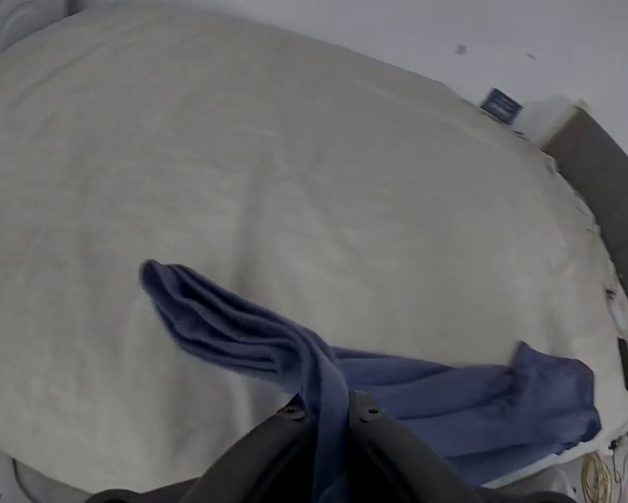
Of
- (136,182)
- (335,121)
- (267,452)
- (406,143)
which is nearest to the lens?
(267,452)

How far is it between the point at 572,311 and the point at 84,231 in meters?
0.808

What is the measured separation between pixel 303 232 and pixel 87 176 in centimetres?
27.4

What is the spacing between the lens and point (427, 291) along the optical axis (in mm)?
349

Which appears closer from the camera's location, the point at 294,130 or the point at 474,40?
the point at 294,130

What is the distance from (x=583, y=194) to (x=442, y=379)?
1058 millimetres

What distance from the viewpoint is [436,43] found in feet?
2.849

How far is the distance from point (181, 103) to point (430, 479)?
50.4cm

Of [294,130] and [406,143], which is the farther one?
[406,143]

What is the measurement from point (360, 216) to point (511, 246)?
12.86 inches

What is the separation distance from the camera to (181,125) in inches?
14.59

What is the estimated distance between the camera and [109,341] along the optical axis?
0.684 feet

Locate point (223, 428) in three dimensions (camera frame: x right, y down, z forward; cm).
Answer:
(-7.5, 14.1, 20.4)

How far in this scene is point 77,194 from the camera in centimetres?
26.6

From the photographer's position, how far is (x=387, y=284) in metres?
0.335

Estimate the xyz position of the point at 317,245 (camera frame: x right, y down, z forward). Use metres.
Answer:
(0.004, -0.006, 0.332)

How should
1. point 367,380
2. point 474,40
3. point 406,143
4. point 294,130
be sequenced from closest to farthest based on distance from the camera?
point 367,380 < point 294,130 < point 406,143 < point 474,40

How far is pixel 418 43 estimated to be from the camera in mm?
885

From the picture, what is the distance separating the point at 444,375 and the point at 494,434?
95 millimetres

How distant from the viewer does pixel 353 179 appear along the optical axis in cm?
41.7

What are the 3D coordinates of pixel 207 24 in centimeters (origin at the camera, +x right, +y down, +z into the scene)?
(-31.4, -64.7, 65.5)

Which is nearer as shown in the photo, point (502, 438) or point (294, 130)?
point (502, 438)

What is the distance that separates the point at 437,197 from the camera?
18.43 inches
